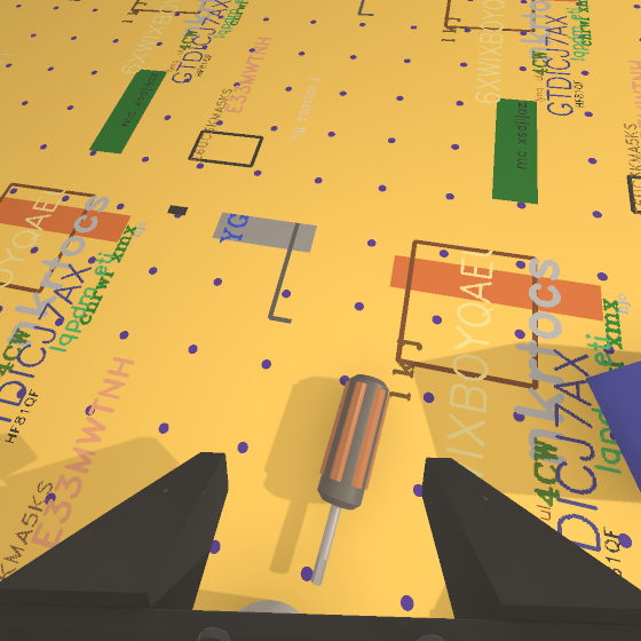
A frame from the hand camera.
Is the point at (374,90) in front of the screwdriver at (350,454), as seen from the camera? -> No
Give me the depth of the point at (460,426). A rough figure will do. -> 18 cm from the camera.
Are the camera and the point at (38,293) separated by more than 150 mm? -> Yes
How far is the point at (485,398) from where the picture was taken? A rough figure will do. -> Estimated at 18 cm.
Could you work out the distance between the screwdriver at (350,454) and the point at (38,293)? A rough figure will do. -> Somewhere around 23 cm.
